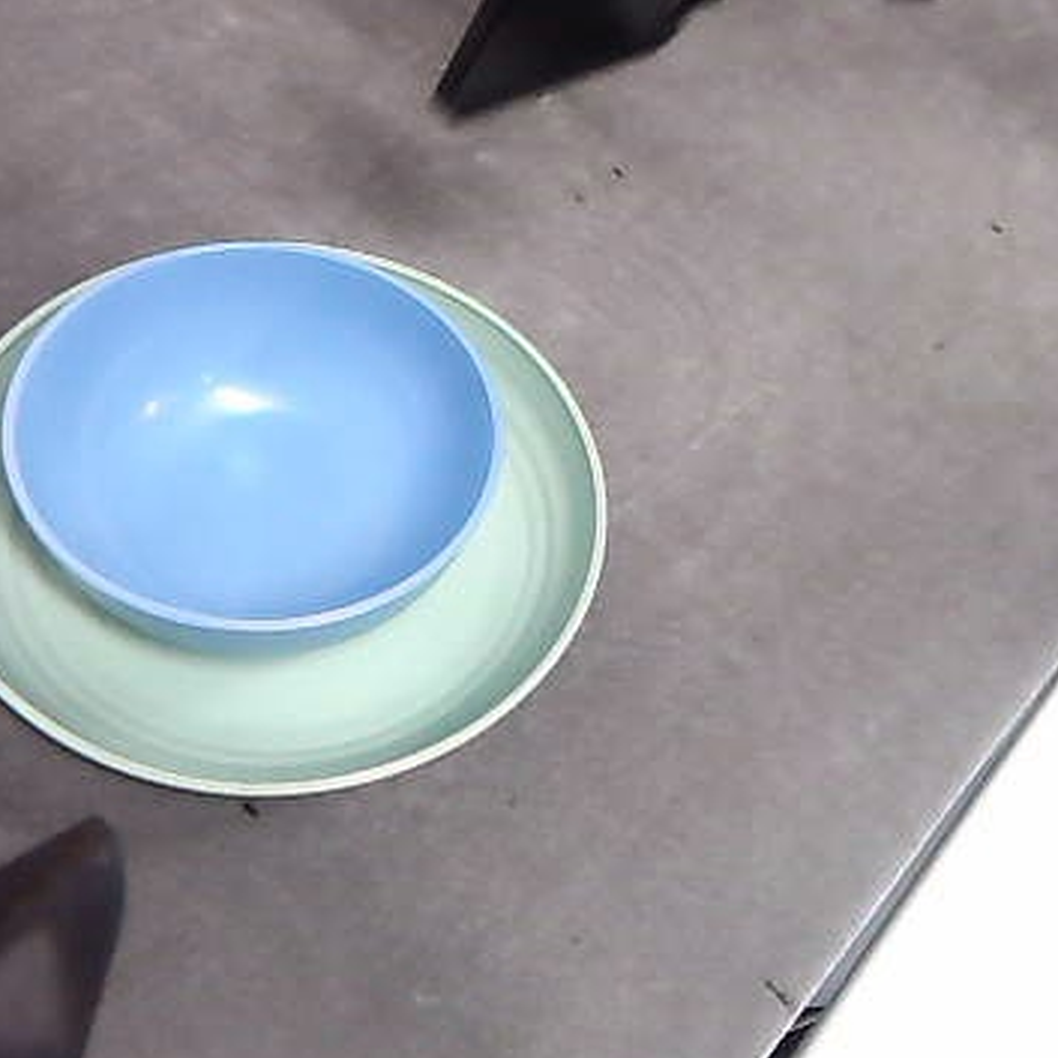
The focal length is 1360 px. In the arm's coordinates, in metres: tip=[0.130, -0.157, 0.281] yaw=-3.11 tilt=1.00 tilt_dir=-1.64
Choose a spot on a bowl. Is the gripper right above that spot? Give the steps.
Bowl: pixel (247, 433)
Going straight down, the gripper lands: below the image
Error right in the image ≈ -0.089 m
Error up in the image ≈ 0.236 m
Image right, in the arm's axes = (cos(yaw), sin(yaw)) = (cos(-3.11), sin(-3.11)) = (-1.000, -0.032)
Image up, in the arm's axes = (-sin(yaw), cos(yaw)) = (0.032, -1.000)
Move = error right × image right + error up × image up = -0.089 × (-1.000, -0.032) + 0.236 × (0.032, -1.000) = (0.097, -0.233) m
Target = tip + move = (0.130, -0.157) + (0.097, -0.233) = (0.227, -0.390) m
Distance to move = √(0.097² + (-0.233)²) = 0.252 m
Lined up (within 0.02 m)? 0.252 ≥ 0.02, so no
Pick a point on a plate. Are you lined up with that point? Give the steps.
Plate: pixel (460, 672)
Going straight down, the gripper lands: below the image
Error right in the image ≈ -0.015 m
Error up in the image ≈ 0.162 m
Image right, in the arm's axes = (cos(yaw), sin(yaw)) = (cos(-3.11), sin(-3.11)) = (-1.000, -0.032)
Image up, in the arm's axes = (-sin(yaw), cos(yaw)) = (0.032, -1.000)
Move = error right × image right + error up × image up = -0.015 × (-1.000, -0.032) + 0.162 × (0.032, -1.000) = (0.020, -0.162) m
Target = tip + move = (0.130, -0.157) + (0.020, -0.162) = (0.150, -0.319) m
Distance to move = √(0.020² + (-0.162)²) = 0.163 m
Lined up (within 0.02 m)? 0.163 ≥ 0.02, so no
